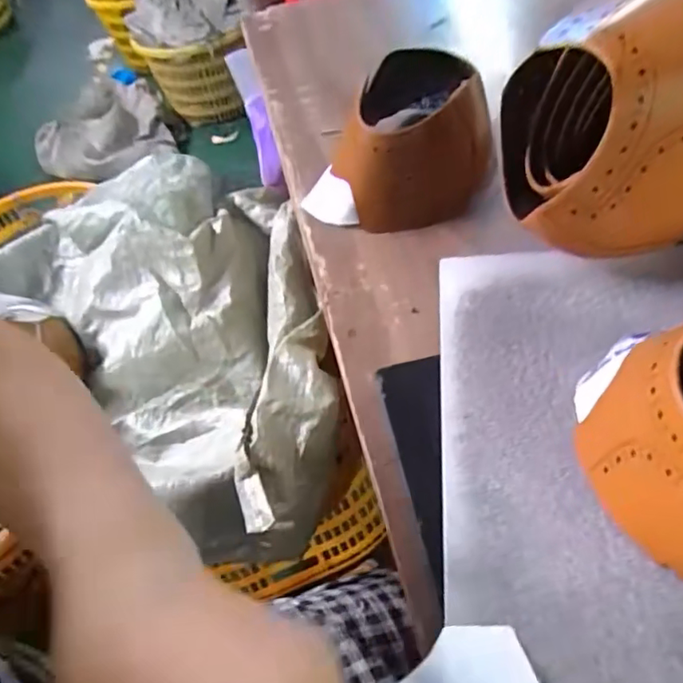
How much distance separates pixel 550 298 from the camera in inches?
13.96

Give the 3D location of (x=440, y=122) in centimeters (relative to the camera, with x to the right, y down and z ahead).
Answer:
(7.7, -16.0, 46.0)

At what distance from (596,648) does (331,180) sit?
16.58 inches

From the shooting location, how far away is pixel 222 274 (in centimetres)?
78.1

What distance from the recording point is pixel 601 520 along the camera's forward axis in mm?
252

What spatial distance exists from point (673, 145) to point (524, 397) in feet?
0.473

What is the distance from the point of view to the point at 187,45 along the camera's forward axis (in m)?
2.199

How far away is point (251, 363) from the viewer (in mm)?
750

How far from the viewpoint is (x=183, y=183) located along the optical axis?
2.874 ft

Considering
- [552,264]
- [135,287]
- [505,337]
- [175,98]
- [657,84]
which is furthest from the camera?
[175,98]

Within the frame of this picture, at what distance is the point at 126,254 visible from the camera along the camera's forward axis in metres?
0.797

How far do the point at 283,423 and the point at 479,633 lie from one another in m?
0.366

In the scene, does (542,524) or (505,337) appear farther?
(505,337)

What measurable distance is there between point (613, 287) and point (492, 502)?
0.556 feet

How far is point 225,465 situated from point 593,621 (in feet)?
1.402

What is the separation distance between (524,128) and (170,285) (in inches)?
20.73

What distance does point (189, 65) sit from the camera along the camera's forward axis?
7.255ft

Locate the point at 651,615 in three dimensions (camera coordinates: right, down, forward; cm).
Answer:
(13.1, 11.7, 22.0)

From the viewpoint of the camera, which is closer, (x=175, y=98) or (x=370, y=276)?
(x=370, y=276)

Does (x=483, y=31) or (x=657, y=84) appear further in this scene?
(x=483, y=31)

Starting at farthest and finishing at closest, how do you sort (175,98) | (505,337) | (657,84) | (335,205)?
(175,98)
(335,205)
(505,337)
(657,84)

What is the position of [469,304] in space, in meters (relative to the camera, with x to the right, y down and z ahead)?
(0.082, -0.020, 0.364)

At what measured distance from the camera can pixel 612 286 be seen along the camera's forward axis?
354mm
